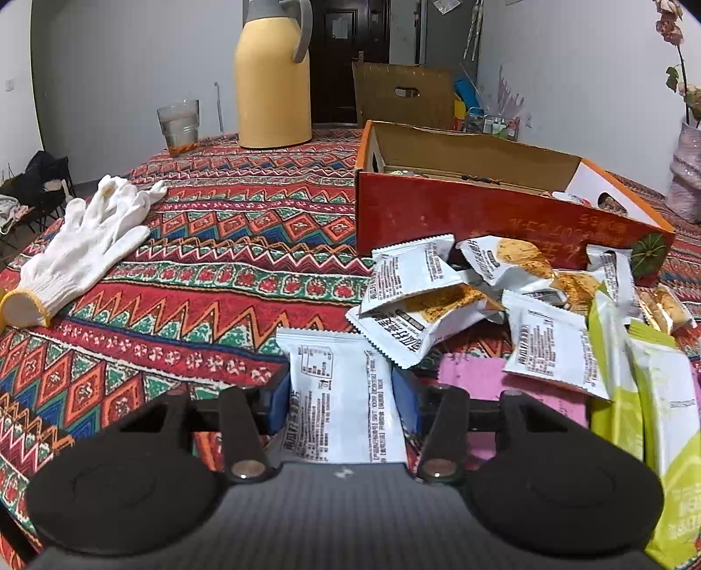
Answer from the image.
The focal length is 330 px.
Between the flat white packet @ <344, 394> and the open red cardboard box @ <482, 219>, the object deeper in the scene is the open red cardboard box.
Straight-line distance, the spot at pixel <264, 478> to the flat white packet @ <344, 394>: 0.086 meters.
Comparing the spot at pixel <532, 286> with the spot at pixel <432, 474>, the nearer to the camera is the spot at pixel <432, 474>.
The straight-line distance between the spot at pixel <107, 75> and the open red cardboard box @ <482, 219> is 3.562 meters.
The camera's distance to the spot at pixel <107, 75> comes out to 1.960 meters.
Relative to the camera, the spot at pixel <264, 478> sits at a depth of 0.056 meters.
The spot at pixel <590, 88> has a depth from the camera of 0.912 meters.
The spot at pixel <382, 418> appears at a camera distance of 0.133 meters.
